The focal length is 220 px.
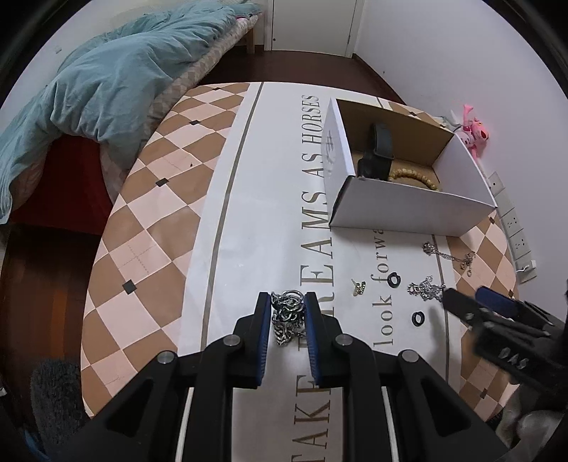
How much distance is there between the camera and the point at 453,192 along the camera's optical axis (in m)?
0.22

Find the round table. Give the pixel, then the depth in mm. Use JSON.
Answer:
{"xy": [142, 227], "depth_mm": 188}

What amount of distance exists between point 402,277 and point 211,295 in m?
0.17

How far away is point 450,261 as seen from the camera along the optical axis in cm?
19.4

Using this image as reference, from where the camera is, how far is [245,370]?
6.2 centimetres

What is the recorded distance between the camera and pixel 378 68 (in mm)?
1299

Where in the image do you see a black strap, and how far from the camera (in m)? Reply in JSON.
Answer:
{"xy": [380, 146], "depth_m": 0.190}

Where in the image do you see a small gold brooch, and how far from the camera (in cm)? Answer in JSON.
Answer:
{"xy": [359, 287], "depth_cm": 17.8}

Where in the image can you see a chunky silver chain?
[288, 315]

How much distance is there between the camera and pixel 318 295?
173 mm

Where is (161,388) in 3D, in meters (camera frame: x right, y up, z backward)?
(-0.037, -0.044, -0.046)

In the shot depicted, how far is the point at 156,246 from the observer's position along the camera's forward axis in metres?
0.18

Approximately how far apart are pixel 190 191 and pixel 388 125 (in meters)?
0.24

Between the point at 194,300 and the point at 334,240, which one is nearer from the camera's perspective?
the point at 194,300

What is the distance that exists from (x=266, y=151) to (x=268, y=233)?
0.11 metres

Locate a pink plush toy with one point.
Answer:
[474, 130]

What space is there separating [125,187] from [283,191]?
0.20m

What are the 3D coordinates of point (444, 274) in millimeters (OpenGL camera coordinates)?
(171, -35, -187)

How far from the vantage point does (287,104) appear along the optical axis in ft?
0.97

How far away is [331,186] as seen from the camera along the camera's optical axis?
7.57 inches

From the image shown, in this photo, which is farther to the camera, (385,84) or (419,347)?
(385,84)

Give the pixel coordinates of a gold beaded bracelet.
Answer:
(415, 176)

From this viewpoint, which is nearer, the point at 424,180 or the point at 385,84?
the point at 424,180
